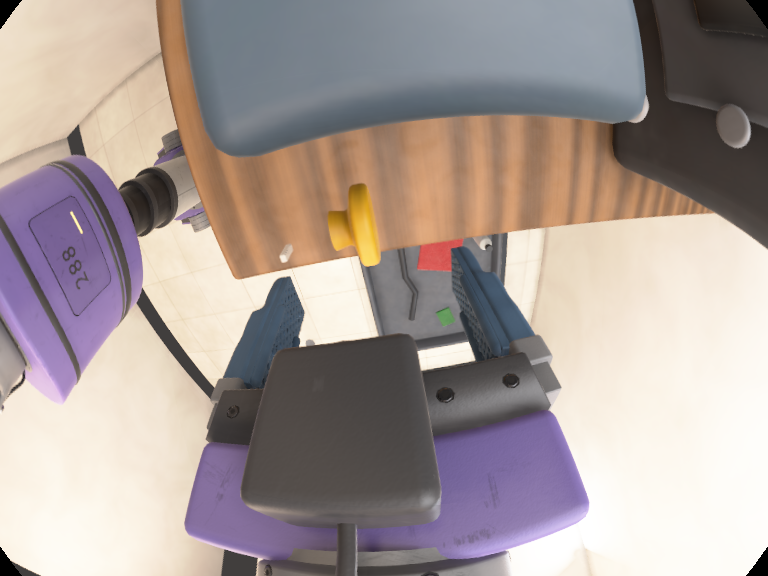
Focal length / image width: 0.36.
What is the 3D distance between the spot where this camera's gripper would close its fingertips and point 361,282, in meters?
1.230

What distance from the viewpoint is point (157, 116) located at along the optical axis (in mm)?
812

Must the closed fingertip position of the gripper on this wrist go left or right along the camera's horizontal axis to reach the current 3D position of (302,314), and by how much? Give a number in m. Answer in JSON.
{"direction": "left", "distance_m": 0.042}

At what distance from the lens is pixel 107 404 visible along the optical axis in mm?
959

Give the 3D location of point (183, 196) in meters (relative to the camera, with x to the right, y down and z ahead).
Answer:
(-0.508, -0.232, 0.553)

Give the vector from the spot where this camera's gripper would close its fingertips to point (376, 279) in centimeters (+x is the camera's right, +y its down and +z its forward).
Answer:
(-3.0, -3.8, 120.0)

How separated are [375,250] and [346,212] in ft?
0.100

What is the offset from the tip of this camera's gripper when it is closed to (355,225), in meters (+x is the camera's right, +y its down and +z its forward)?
(-0.009, -0.030, -0.013)

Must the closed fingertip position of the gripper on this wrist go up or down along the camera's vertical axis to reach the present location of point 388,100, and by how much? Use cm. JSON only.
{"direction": "up", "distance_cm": 3.0}

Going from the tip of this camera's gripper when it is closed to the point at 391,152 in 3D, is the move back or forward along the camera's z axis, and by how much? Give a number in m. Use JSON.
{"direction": "forward", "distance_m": 0.087}

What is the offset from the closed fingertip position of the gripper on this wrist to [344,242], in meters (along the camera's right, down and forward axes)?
(-0.017, -0.024, 0.007)

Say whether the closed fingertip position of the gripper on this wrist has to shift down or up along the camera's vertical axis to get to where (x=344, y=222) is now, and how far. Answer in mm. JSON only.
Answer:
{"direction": "up", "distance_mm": 35}

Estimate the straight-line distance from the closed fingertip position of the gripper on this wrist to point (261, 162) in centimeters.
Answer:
18.8

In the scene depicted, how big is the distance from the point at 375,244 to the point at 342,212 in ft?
0.103

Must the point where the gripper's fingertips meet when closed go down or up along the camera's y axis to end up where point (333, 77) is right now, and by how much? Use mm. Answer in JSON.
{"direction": "up", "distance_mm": 32}

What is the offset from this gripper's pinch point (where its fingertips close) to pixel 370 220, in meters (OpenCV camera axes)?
(-0.001, -0.033, -0.012)

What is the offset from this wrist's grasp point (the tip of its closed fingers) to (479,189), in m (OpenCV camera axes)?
(0.106, -0.100, 0.110)

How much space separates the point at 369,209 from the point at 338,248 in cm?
3.4

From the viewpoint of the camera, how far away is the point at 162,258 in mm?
1228

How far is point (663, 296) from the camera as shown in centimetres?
53.6
